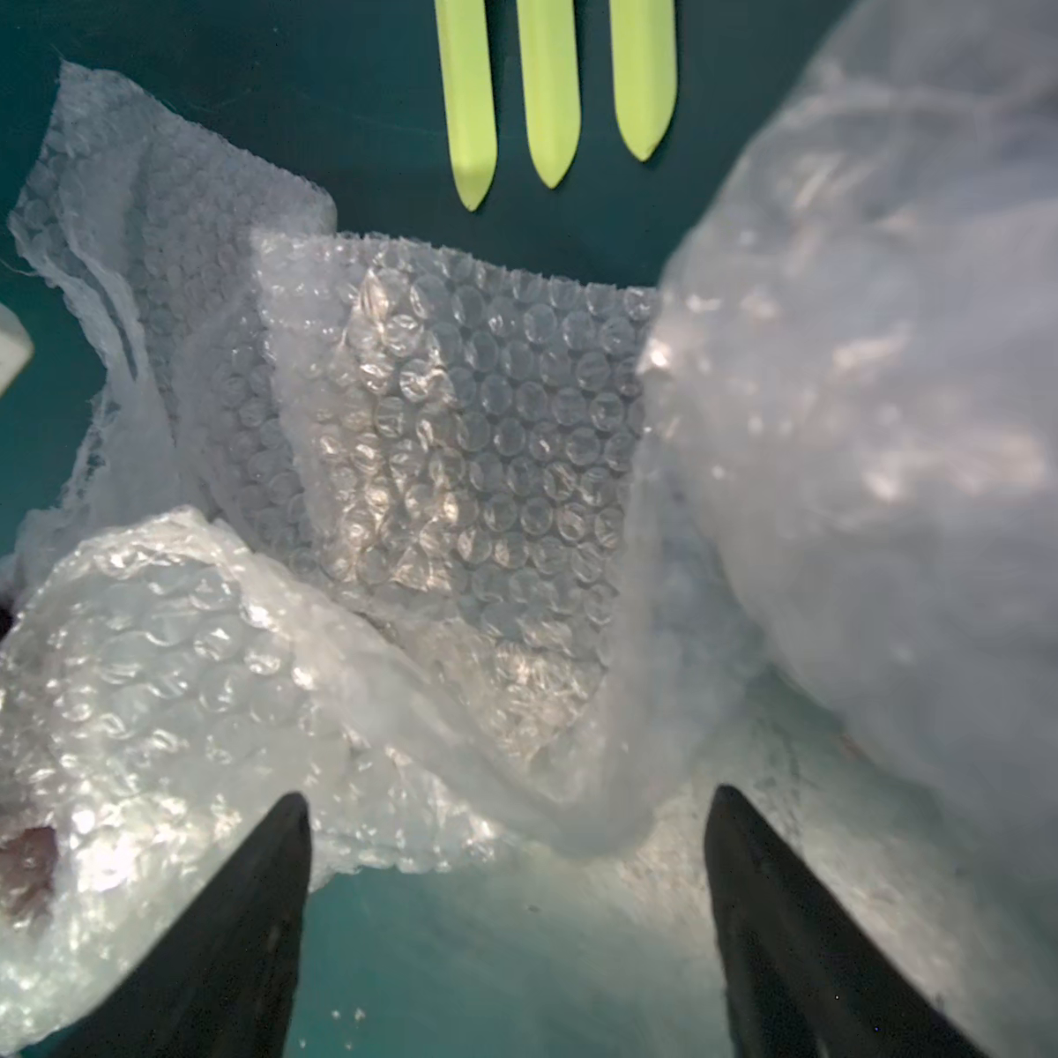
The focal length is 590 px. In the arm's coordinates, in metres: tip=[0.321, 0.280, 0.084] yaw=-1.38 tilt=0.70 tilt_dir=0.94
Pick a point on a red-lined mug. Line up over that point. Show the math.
Red-lined mug: pixel (23, 865)
Where the gripper would land: (627, 726)
Offset right in the picture ≈ -0.127 m
Offset up in the picture ≈ -0.031 m
Picture right, in the arm's axes = (cos(yaw), sin(yaw)) = (cos(-1.38), sin(-1.38)) = (0.190, -0.982)
Picture up, in the arm's axes = (-sin(yaw), cos(yaw)) = (0.982, 0.190)
Move = offset right × picture right + offset up × picture up = -0.127 × (0.190, -0.982) + (-0.031) × (0.982, 0.190) = (-0.055, 0.119) m
Target = tip + move = (0.321, 0.280) + (-0.055, 0.119) = (0.266, 0.399) m
Distance to move = √((-0.055)² + 0.119²) = 0.131 m
Lined up before moving (within 0.02 m)? 0.131 ≥ 0.02, so no
